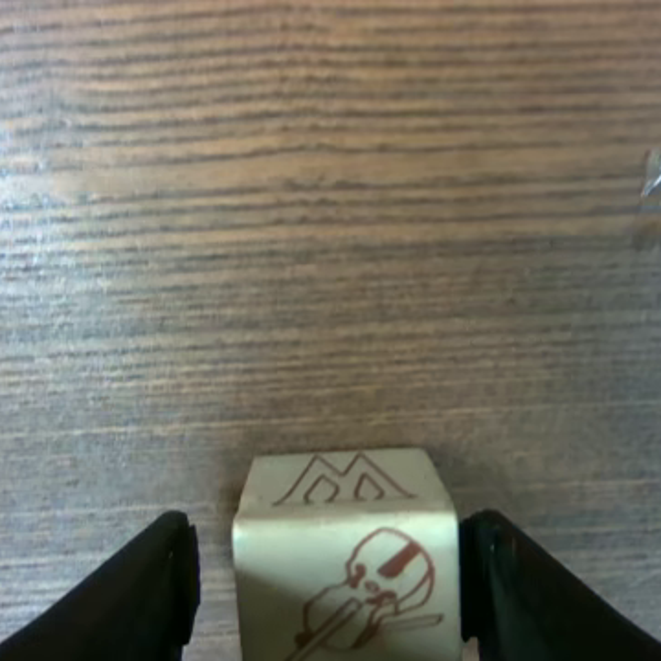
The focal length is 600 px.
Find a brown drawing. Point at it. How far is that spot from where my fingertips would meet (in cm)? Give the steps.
Where the fingertips would meet: at (332, 543), depth ≈ 9.5 cm
Brown drawing: at (355, 612), depth ≈ 8.1 cm
Forward = object depth − fingertip depth = 8.1 − 9.5 = -1.4 cm
Right of the fingertips ≈ 0.3 cm
Down from the fingertips ≈ 0.5 cm
Distance = √(forward² + right² + down²) = √((-1.4)² + 0.3² + 0.5²) = 1.5 cm
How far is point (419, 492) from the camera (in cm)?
8.8
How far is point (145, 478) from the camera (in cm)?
11.0
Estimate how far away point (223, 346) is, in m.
0.108
